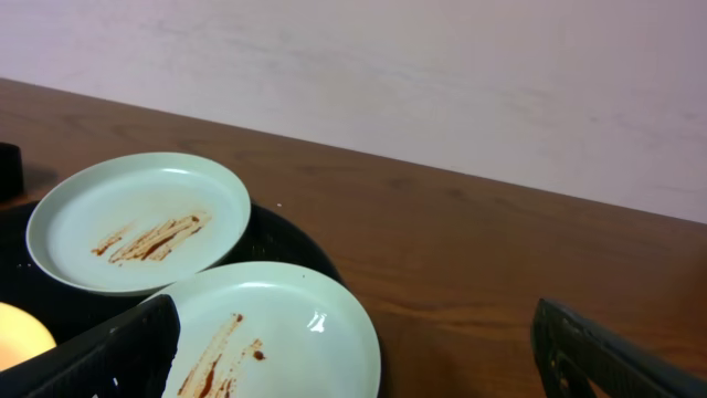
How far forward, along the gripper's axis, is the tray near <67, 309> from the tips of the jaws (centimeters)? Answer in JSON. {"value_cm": 13.4}
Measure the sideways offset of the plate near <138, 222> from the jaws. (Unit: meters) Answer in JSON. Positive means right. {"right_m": -0.201}
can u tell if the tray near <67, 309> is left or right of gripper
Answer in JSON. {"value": "left"}
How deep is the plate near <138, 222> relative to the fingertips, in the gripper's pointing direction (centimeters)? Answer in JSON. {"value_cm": 22.3}
